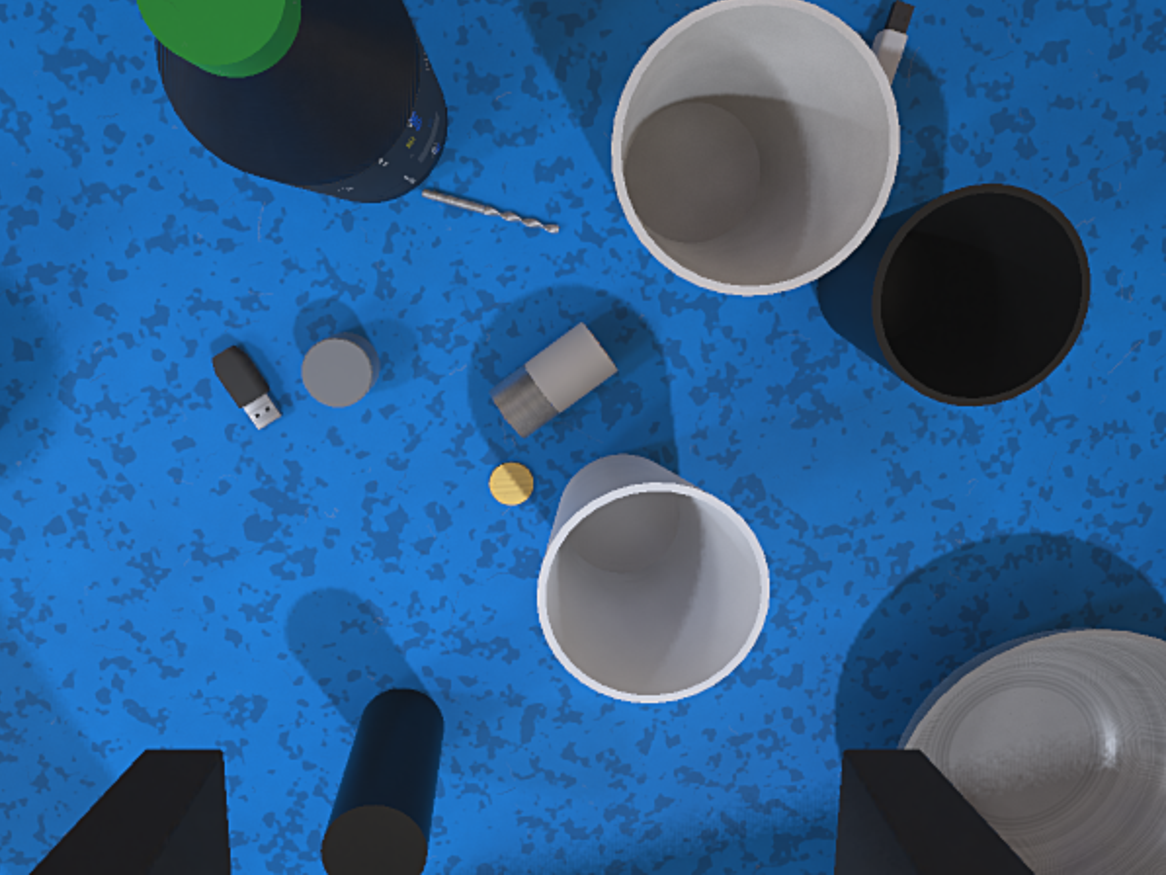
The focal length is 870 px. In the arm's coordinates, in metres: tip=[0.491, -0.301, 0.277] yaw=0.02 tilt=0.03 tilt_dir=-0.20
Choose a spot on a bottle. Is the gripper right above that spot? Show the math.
Bottle: at (321, 75)
Going straight down, the gripper lands at: (516, 411)
Offset right in the image ≈ -0.047 m
Offset up in the image ≈ 0.108 m
Image right, in the arm's axes = (cos(yaw), sin(yaw)) = (cos(0.02), sin(0.02)) = (1.000, 0.020)
Image up, in the arm's axes = (-sin(yaw), cos(yaw)) = (-0.020, 1.000)
Move = offset right * image right + offset up * image up = -0.047 * (1.000, 0.020) + 0.108 * (-0.020, 1.000) = (-0.049, 0.107) m
New position = tip + move = (0.491, -0.301) + (-0.049, 0.107) = (0.442, -0.194) m
Distance to move = sqrt((-0.049)^2 + 0.107^2) = 0.118 m
Lined up (within 0.02 m)? 0.118 >= 0.02, so no
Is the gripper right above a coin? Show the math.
Coin: at (510, 483)
Going straight down, the gripper lands at: (516, 411)
Offset right in the image ≈ -0.002 m
Offset up in the image ≈ -0.038 m
Image right, in the arm's axes = (cos(yaw), sin(yaw)) = (cos(0.02), sin(0.02)) = (1.000, 0.020)
Image up, in the arm's axes = (-sin(yaw), cos(yaw)) = (-0.020, 1.000)
Move = offset right * image right + offset up * image up = -0.002 * (1.000, 0.020) + (-0.038) * (-0.020, 1.000) = (-0.001, -0.038) m
New position = tip + move = (0.491, -0.301) + (-0.001, -0.038) = (0.490, -0.339) m
Distance to move = sqrt((-0.001)^2 + (-0.038)^2) = 0.038 m
Lined up (within 0.02 m)? 0.038 >= 0.02, so no
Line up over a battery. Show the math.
Battery: at (553, 381)
Going straight down, the gripper lands at: (516, 411)
Offset right in the image ≈ 0.015 m
Offset up in the image ≈ 0.012 m
Image right, in the arm's axes = (cos(yaw), sin(yaw)) = (cos(0.02), sin(0.02)) = (1.000, 0.020)
Image up, in the arm's axes = (-sin(yaw), cos(yaw)) = (-0.020, 1.000)
Move = offset right * image right + offset up * image up = 0.015 * (1.000, 0.020) + 0.012 * (-0.020, 1.000) = (0.015, 0.012) m
New position = tip + move = (0.491, -0.301) + (0.015, 0.012) = (0.506, -0.289) m
Distance to move = sqrt(0.015^2 + 0.012^2) = 0.019 m
Lined up before the move (within 0.02 m)? 0.019 < 0.02, so yes
